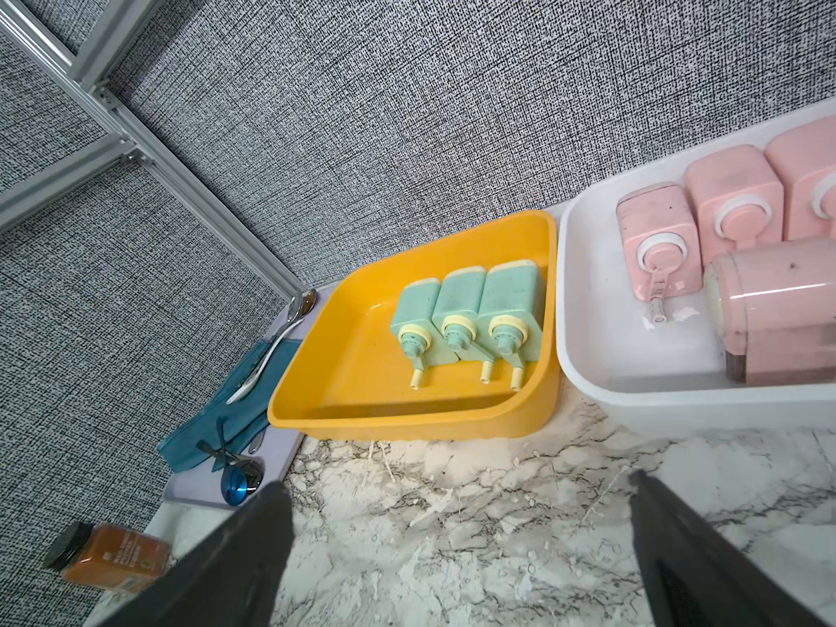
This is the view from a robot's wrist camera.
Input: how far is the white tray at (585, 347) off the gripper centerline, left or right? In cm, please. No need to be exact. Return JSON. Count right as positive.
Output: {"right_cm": 10}
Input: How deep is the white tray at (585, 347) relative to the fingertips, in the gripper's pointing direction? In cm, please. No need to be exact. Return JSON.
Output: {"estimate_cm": 19}
